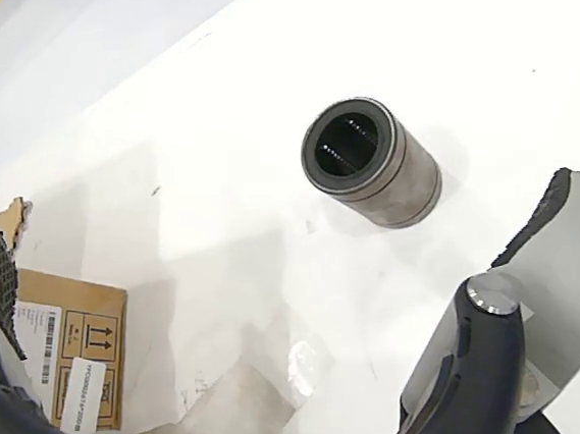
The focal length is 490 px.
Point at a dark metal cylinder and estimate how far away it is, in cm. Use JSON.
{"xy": [389, 198], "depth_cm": 24.3}
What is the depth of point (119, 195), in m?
0.456
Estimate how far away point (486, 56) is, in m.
0.288
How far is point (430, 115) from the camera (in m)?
0.297
